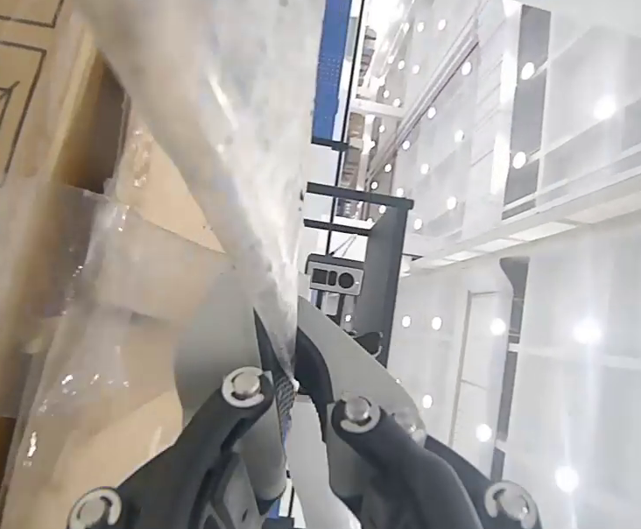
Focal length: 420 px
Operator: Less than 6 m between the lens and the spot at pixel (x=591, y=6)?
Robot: Yes.
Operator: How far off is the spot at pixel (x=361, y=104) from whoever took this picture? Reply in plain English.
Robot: It's roughly 5.11 m from the lens.
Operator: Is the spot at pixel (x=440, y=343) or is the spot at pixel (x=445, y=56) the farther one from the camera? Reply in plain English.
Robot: The spot at pixel (x=440, y=343) sits farther back.
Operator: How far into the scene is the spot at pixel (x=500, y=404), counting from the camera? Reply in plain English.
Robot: Roughly 4.90 m.
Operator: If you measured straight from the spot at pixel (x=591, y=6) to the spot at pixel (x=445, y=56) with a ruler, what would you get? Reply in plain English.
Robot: They're about 1.54 m apart.
